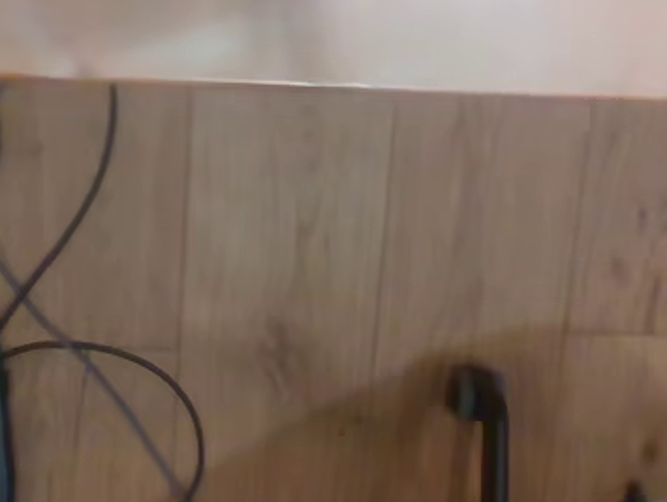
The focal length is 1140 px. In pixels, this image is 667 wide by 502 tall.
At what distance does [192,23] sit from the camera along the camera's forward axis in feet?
0.993

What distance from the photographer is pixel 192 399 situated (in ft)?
3.838

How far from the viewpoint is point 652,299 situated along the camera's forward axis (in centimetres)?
120.2

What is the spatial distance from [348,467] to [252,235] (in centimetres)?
27.9

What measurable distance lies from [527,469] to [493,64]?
996 mm

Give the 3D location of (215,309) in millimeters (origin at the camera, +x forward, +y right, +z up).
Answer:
(1142, -118, -58)

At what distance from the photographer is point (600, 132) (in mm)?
1136

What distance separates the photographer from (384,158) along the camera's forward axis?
1114mm

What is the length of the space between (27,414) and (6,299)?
12.4 centimetres

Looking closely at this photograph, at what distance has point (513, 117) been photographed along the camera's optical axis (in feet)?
3.667

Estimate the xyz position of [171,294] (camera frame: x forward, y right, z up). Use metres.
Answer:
(1.131, -0.160, -0.043)

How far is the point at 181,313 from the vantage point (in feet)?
3.732

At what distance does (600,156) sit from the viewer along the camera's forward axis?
3.756 feet

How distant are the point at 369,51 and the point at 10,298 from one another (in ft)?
2.829

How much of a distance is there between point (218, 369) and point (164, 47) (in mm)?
880

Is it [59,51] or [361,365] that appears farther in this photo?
[361,365]

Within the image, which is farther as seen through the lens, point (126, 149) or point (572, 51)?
point (126, 149)

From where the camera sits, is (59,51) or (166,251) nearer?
(59,51)

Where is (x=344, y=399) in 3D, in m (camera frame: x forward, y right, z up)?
(1.195, 0.012, -0.154)

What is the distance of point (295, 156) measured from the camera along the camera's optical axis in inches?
43.39

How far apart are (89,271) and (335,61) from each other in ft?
2.738
